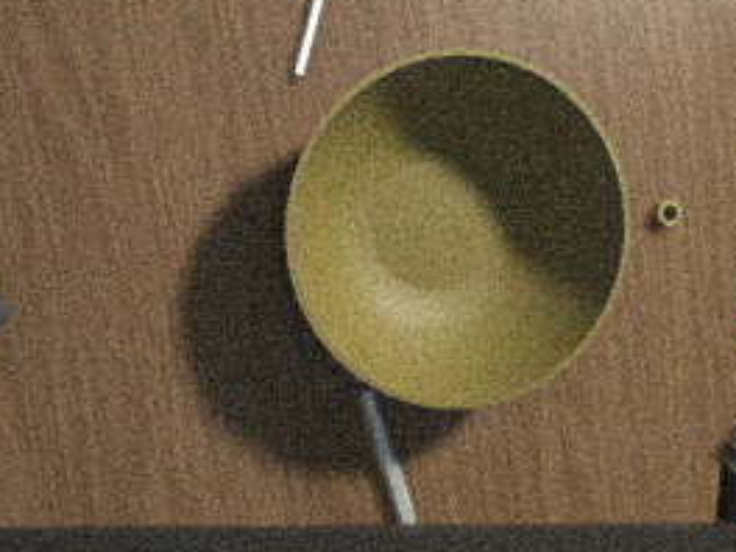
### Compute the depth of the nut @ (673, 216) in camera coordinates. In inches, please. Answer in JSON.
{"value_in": 18.2}

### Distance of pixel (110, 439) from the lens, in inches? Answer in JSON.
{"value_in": 16.4}

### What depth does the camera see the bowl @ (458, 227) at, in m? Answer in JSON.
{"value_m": 0.438}

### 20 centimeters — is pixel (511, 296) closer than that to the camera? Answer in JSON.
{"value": false}

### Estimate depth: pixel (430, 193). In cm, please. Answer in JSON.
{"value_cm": 43.2}

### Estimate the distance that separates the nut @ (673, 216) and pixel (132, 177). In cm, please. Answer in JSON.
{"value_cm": 29.0}

